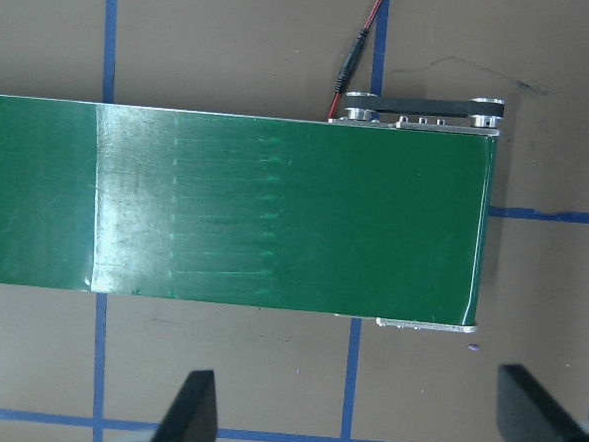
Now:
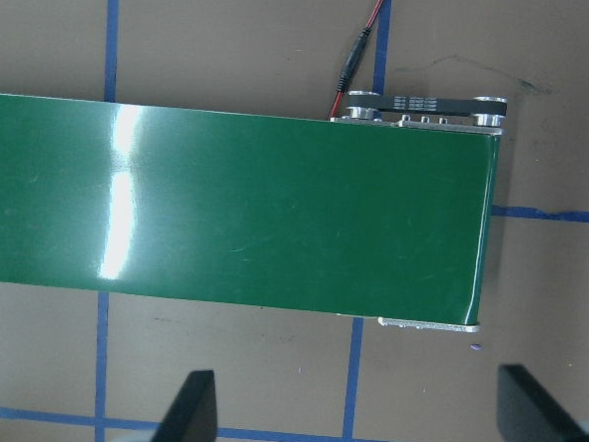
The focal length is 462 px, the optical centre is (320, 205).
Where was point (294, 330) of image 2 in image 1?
[292, 331]
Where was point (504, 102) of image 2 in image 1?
[501, 103]
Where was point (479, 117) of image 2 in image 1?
[477, 118]
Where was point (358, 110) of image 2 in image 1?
[356, 111]
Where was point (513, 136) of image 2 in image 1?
[511, 137]
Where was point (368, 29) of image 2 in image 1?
[366, 30]
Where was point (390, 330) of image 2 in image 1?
[388, 331]
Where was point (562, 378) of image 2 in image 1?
[560, 378]
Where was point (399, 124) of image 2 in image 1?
[397, 125]
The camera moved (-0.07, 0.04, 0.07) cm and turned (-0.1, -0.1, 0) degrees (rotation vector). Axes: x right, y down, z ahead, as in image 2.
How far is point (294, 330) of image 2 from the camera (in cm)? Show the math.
Match in image 1: (292, 331)
Lens distortion: small
With the camera's turn undone = (292, 331) rotated by (0.1, 0.1, 0) degrees = (293, 330)
Parallax in x = 293 - 294 = -1 px, too small to triangulate
Estimated depth ~ 44.2 cm
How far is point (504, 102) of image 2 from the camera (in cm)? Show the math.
Match in image 1: (501, 103)
Lens distortion: small
With the camera's turn undone = (501, 103) rotated by (0.1, 0.1, 0) degrees = (502, 102)
Parallax in x = 502 - 504 = -2 px, too small to triangulate
Estimated depth ~ 34.7 cm
